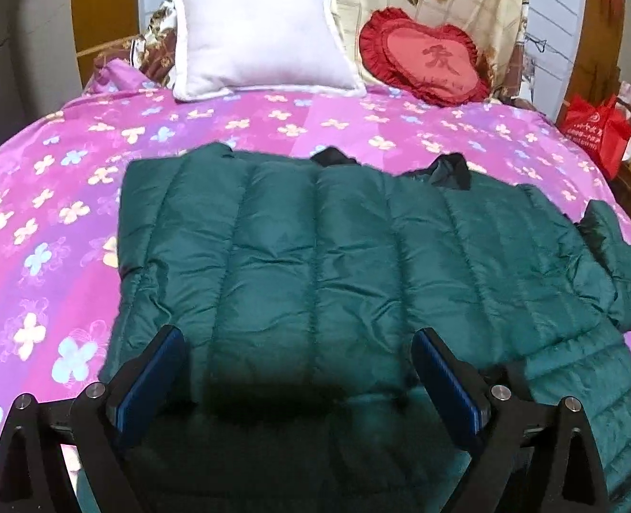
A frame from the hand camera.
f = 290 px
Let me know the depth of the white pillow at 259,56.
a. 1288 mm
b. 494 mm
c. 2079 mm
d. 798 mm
b.
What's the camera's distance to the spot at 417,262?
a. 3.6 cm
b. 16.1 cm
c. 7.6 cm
b.
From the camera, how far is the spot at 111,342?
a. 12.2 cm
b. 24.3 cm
a.
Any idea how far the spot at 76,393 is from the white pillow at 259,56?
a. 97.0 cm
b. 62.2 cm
b.
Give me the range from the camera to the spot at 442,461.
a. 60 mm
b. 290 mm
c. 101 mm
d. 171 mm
c.
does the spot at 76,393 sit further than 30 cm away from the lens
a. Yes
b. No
b.
